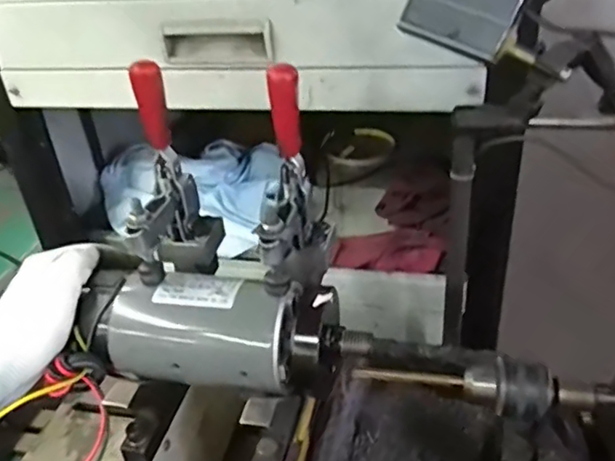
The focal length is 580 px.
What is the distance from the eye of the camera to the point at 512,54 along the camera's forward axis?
1.062 ft

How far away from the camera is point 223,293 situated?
0.410m

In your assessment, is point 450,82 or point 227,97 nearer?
point 450,82

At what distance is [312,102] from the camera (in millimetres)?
554

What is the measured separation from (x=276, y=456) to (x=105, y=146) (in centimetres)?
63.0

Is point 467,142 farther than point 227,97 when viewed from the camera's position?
No

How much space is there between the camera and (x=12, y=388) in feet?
1.274

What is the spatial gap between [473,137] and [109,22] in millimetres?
358

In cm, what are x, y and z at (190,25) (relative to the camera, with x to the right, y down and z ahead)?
(-10.8, -18.9, 53.4)

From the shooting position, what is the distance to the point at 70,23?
56.3cm

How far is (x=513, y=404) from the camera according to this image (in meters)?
0.390

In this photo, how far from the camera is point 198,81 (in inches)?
22.18

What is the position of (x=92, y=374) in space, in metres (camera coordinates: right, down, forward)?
(-0.153, 0.103, 0.413)

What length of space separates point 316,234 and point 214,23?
0.741 feet

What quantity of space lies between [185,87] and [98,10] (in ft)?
0.349

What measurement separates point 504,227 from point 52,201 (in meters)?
0.541

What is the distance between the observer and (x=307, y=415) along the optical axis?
1.474 ft

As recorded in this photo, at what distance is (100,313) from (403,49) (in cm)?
33.0

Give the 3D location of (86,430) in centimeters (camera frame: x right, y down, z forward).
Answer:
(-23.6, 21.3, 61.9)

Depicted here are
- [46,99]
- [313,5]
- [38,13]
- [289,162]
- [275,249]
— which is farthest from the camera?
[46,99]

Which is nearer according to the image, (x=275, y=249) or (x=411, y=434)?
(x=275, y=249)

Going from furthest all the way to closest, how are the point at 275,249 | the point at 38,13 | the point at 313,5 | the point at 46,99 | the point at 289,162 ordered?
the point at 46,99, the point at 38,13, the point at 313,5, the point at 289,162, the point at 275,249

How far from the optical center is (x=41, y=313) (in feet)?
1.308
